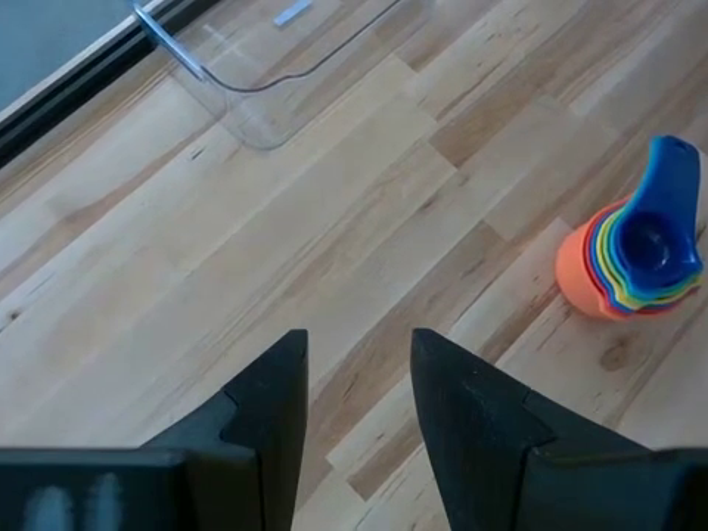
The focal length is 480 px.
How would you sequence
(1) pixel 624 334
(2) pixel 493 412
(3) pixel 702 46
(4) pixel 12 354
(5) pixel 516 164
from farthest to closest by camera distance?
1. (3) pixel 702 46
2. (5) pixel 516 164
3. (1) pixel 624 334
4. (4) pixel 12 354
5. (2) pixel 493 412

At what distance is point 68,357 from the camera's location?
0.359 m

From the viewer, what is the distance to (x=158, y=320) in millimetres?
372

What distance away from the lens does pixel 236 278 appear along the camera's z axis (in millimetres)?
386

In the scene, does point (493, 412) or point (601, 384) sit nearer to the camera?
point (493, 412)

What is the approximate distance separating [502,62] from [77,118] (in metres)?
0.391

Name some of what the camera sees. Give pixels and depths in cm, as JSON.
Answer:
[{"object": "basket", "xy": [245, 59], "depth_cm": 43.4}]

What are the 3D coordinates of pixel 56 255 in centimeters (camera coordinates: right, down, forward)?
(-24.6, -0.8, 37.7)

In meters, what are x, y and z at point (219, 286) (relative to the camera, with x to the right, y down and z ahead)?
(-0.111, 0.017, 0.383)

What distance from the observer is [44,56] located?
4.409 feet

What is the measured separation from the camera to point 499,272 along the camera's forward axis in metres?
0.407

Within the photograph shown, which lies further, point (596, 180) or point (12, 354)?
point (596, 180)

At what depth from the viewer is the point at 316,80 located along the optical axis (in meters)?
0.436

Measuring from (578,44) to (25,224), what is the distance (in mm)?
528

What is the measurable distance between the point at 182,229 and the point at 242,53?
0.578 ft

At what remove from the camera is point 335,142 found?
1.386 ft

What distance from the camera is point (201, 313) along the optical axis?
1.236 ft

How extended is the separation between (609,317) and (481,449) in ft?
1.120
